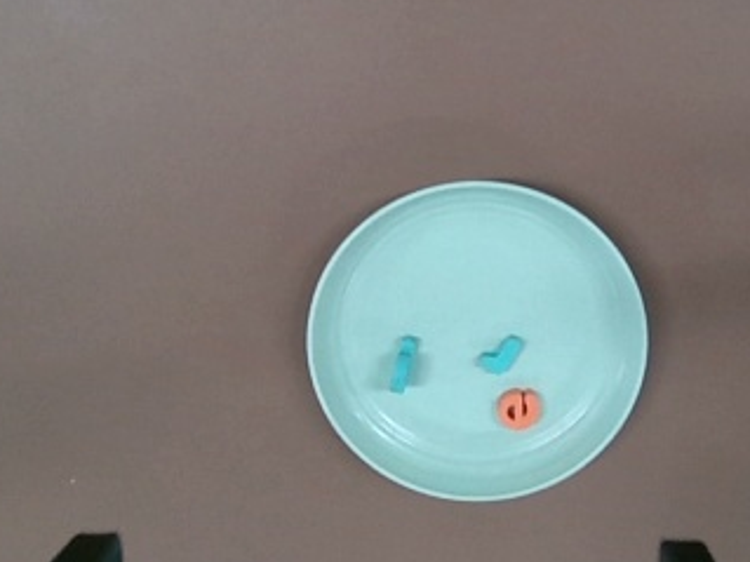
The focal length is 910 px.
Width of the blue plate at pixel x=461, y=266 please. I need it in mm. 197 mm.
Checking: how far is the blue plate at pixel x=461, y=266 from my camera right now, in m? 0.543 m.
